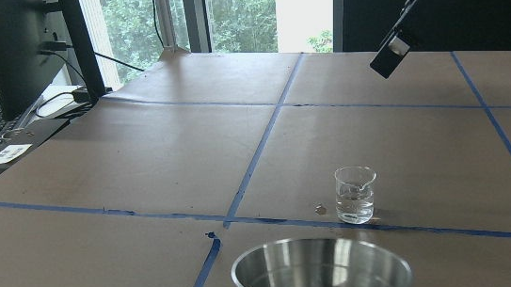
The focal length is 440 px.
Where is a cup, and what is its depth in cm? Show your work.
Position in the image: (357, 202)
Opposite edges: (336, 194), (373, 194)
Apparent size = 373 − 336 = 37 px
True size ≈ 4.4 cm
Distance = focal length × true size ÷ apparent size = 440 × 4.4 ÷ 37 = 52.3 cm
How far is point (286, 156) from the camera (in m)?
0.705
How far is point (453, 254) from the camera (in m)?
0.488
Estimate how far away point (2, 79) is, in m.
0.762
